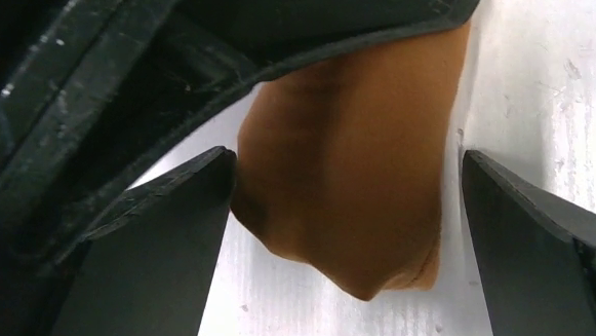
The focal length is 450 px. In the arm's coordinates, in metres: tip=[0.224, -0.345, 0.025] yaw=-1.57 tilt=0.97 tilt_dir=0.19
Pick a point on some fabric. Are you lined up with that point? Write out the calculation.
Fabric: at (341, 138)
Spot straight below the gripper: (346, 158)
Offset right in the image ≈ 0.009 m
Offset up in the image ≈ 0.008 m
Image right, in the arm's axes = (cos(yaw), sin(yaw)) = (cos(-1.57), sin(-1.57)) = (0.001, -1.000)
Image up, in the arm's axes = (-sin(yaw), cos(yaw)) = (1.000, 0.001)
Move = offset right × image right + offset up × image up = 0.009 × (0.001, -1.000) + 0.008 × (1.000, 0.001) = (0.008, -0.009) m
Target = tip + move = (0.224, -0.345) + (0.008, -0.009) = (0.232, -0.354) m
Length of the move = √(0.008² + (-0.009)²) = 0.012 m
Lined up (within 0.02 m)? 0.012 < 0.02, so yes
